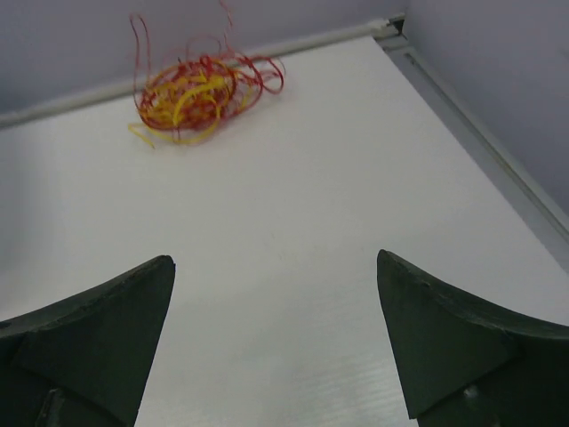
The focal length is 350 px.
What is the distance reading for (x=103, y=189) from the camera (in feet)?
1.176

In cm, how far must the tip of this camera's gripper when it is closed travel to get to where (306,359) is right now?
13.4

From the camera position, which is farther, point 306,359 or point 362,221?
point 362,221

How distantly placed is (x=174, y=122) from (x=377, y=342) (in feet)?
0.976

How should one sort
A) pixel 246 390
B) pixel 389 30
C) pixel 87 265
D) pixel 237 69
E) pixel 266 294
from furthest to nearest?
pixel 389 30 → pixel 237 69 → pixel 87 265 → pixel 266 294 → pixel 246 390

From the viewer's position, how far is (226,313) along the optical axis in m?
0.276

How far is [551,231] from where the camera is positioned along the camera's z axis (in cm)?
29.7

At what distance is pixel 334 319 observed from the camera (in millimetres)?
265

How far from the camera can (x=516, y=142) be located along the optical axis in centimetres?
36.1

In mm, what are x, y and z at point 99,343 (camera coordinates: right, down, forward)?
(-48, 33, 90)

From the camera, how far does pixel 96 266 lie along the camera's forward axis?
1.014ft

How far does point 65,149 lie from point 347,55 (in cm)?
35.9

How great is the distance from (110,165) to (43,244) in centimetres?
10.3

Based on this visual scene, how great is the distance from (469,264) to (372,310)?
0.089 metres

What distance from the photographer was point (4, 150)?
1.330 ft

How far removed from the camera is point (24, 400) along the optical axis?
6.6cm

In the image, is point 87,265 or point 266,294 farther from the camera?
point 87,265

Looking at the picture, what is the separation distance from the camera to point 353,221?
31.2 cm

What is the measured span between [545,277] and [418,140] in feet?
0.547

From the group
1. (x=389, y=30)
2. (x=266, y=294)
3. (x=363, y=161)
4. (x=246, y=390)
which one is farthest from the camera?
(x=389, y=30)

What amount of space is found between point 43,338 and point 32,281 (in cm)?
29.6

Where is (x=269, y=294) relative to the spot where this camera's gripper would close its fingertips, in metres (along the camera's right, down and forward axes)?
(-0.008, 0.043, 0.132)

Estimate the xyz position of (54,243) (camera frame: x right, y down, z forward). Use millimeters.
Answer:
(-218, 26, 327)

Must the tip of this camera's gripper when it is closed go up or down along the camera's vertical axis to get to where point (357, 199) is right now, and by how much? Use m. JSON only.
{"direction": "up", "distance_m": 0.034}

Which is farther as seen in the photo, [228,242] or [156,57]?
[156,57]

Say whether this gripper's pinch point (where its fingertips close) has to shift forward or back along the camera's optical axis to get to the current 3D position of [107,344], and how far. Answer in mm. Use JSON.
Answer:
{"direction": "back", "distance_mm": 56}

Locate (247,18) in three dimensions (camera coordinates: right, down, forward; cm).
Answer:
(-5.0, -25.6, 45.2)
